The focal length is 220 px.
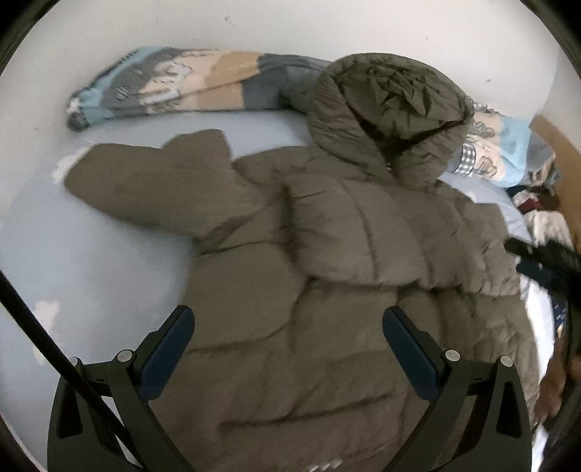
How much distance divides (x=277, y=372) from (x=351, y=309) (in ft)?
0.275

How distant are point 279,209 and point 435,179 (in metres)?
0.328

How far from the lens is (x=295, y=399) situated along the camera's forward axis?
0.136 meters

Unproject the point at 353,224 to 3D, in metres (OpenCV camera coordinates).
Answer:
(0.062, -0.019, 0.209)

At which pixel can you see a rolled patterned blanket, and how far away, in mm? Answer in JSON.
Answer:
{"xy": [174, 86], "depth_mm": 403}

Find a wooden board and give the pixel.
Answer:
(559, 159)

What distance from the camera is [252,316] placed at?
0.561 feet

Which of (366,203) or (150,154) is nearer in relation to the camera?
(366,203)

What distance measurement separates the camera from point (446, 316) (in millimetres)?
201

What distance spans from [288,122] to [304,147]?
164mm

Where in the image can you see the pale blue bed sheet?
(73, 254)

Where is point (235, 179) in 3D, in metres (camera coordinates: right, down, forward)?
(-0.057, -0.068, 0.231)

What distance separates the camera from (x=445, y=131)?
0.308 metres

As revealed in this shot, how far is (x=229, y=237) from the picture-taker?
0.209 m

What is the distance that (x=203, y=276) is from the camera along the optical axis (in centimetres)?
18.5

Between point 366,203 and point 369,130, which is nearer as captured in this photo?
point 366,203

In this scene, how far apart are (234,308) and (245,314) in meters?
0.010

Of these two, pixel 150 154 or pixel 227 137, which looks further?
pixel 227 137

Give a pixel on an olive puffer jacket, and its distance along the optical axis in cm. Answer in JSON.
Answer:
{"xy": [326, 283], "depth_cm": 19.6}

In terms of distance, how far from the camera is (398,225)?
0.219 m

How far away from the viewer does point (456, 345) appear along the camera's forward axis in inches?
7.12
